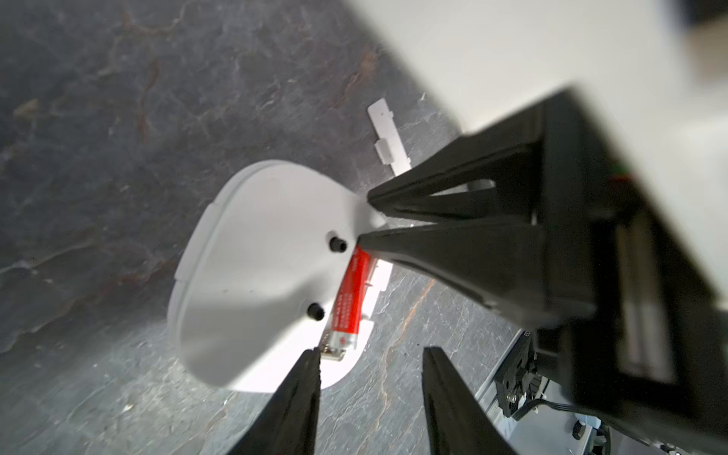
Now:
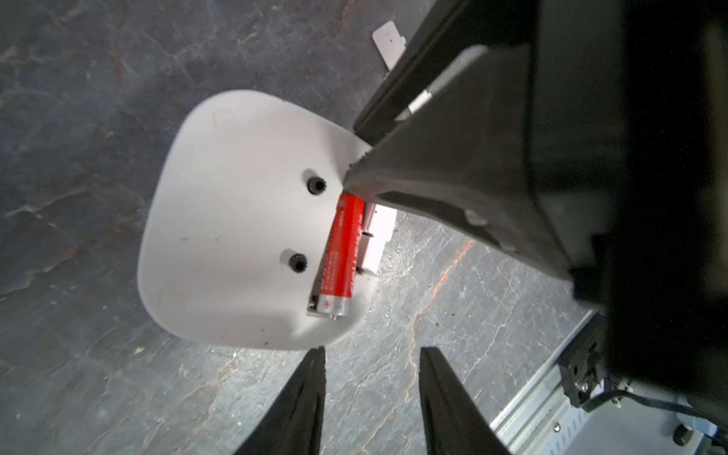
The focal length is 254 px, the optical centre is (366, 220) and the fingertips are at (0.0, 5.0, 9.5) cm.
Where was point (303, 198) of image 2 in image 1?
[325, 255]
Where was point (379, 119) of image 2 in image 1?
[395, 199]
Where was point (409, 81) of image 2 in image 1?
[432, 185]
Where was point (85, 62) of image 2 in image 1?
[108, 119]
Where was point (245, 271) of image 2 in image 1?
[272, 320]
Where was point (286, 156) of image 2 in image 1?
[315, 220]
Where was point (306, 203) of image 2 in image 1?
[326, 259]
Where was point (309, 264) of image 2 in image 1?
[325, 313]
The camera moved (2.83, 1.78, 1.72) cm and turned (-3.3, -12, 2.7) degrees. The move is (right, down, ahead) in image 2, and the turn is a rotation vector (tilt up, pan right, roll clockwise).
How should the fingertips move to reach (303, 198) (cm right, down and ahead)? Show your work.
In image 1: (325, 255)
Lens distortion: small
Without the rotation = (325, 255) rotated by (3.3, 12, -2.7) degrees = (380, 240)
Shift in x = 380 - 303 = 77 px
Pixels from centre = 380 - 366 = 14 px
Depth = (focal length * move right - pixels from centre * move ahead) / shift = (254 * 2.83 - 14 * 1.72) / 77 = (718.82 - 24.08) / 77 = 694.74 / 77 = 9.0 cm
Right of the camera = (x - centre x) * depth / focal length = (303 - 366) * 9.0 / 254 = -2.2 cm
Down from the camera = (y - centre y) * depth / focal length = (198 - 220) * 9.0 / 254 = -0.8 cm
Offset = (right, down, depth) - fingertips = (-2.2, -0.8, 9.0) - (0.0, 5.0, 9.5) = (-2.2, -5.8, -0.5) cm
Between the fingers? no
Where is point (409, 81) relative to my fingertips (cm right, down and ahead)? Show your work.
In image 1: (432, 185)
Lens distortion: small, but non-square pixels can throw off triangulation
Depth by eye: about 7.7 cm
Right of the camera: about 1.3 cm
Down from the camera: about -3.9 cm
Offset = (right, down, depth) - fingertips = (1.3, -3.9, 7.7) - (0.0, 5.0, 9.5) = (1.3, -8.9, -1.8) cm
Between the fingers? no
